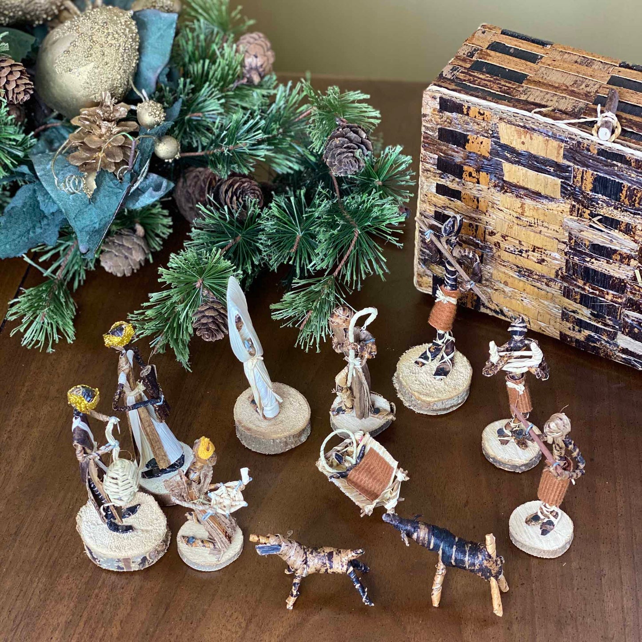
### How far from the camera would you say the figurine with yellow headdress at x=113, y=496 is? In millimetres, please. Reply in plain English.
The depth at the figurine with yellow headdress at x=113, y=496 is 627 mm.

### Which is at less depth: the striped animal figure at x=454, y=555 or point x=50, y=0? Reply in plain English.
Comparing the striped animal figure at x=454, y=555 and point x=50, y=0, the smaller distance from the camera belongs to the striped animal figure at x=454, y=555.

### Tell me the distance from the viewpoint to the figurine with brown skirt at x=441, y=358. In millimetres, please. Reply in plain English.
The z-distance from the camera to the figurine with brown skirt at x=441, y=358 is 702 mm.

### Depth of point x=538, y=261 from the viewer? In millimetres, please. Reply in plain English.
Measured from the camera, point x=538, y=261 is 696 mm away.

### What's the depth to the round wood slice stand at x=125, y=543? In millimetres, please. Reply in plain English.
In camera coordinates, the round wood slice stand at x=125, y=543 has a depth of 636 mm.

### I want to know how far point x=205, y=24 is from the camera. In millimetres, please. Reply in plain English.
In this image, the depth of point x=205, y=24 is roughly 800 mm.

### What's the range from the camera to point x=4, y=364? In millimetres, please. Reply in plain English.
From where the picture was taken, point x=4, y=364 is about 727 mm away.

